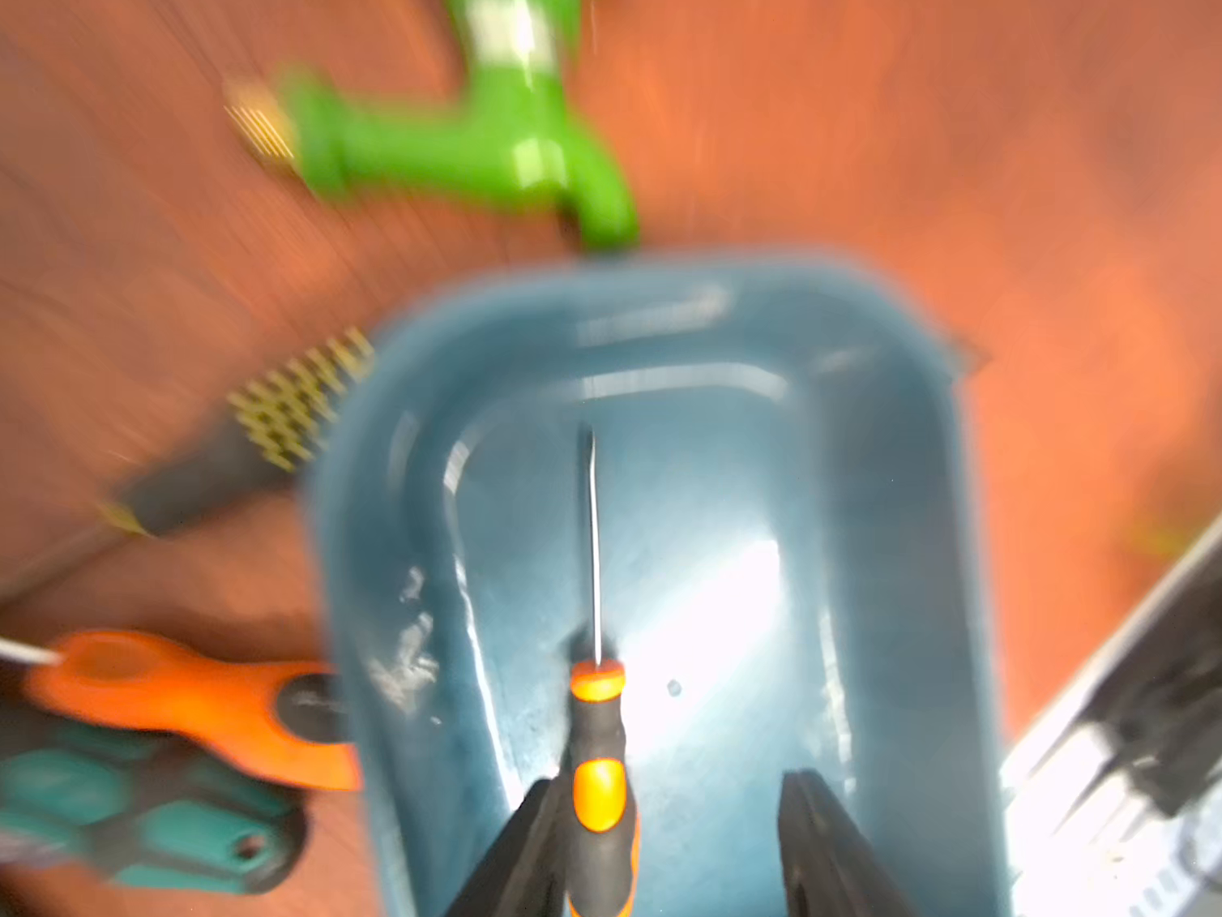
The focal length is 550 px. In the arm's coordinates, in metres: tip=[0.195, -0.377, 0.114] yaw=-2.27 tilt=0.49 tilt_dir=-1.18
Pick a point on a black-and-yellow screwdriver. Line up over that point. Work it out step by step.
Black-and-yellow screwdriver: at (603, 845)
Going straight down, the gripper lands at: (612, 619)
Offset right in the picture ≈ -0.006 m
Offset up in the picture ≈ -0.063 m
Picture right, in the arm's axes = (cos(yaw), sin(yaw)) = (cos(-2.27), sin(-2.27)) = (-0.644, -0.765)
Picture up, in the arm's axes = (-sin(yaw), cos(yaw)) = (0.765, -0.644)
Move = offset right × picture right + offset up × picture up = -0.006 × (-0.644, -0.765) + (-0.063) × (0.765, -0.644) = (-0.044, 0.045) m
New position = tip + move = (0.195, -0.377) + (-0.044, 0.045) = (0.151, -0.332) m
Length of the move = √((-0.044)² + 0.045²) = 0.063 m
Lined up before moving (within 0.02 m)? 0.063 ≥ 0.02, so no
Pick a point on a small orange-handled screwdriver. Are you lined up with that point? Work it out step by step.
Small orange-handled screwdriver: at (262, 713)
Going straight down, the gripper lands at: (612, 619)
Offset right in the picture ≈ -0.103 m
Offset up in the picture ≈ -0.015 m
Picture right, in the arm's axes = (cos(yaw), sin(yaw)) = (cos(-2.27), sin(-2.27)) = (-0.644, -0.765)
Picture up, in the arm's axes = (-sin(yaw), cos(yaw)) = (0.765, -0.644)
Move = offset right × picture right + offset up × picture up = -0.103 × (-0.644, -0.765) + (-0.015) × (0.765, -0.644) = (0.055, 0.088) m
New position = tip + move = (0.195, -0.377) + (0.055, 0.088) = (0.250, -0.289) m
Length of the move = √(0.055² + 0.088²) = 0.104 m
Lined up (within 0.02 m)? 0.104 ≥ 0.02, so no
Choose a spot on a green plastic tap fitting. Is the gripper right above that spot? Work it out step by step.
Green plastic tap fitting: at (506, 149)
Going straight down, the gripper lands at: (612, 619)
Offset right in the picture ≈ -0.033 m
Offset up in the picture ≈ 0.141 m
Picture right, in the arm's axes = (cos(yaw), sin(yaw)) = (cos(-2.27), sin(-2.27)) = (-0.644, -0.765)
Picture up, in the arm's axes = (-sin(yaw), cos(yaw)) = (0.765, -0.644)
Move = offset right × picture right + offset up × picture up = -0.033 × (-0.644, -0.765) + 0.141 × (0.765, -0.644) = (0.129, -0.066) m
New position = tip + move = (0.195, -0.377) + (0.129, -0.066) = (0.324, -0.443) m
Length of the move = √(0.129² + (-0.066)²) = 0.145 m
Lined up (within 0.02 m)? 0.145 ≥ 0.02, so no
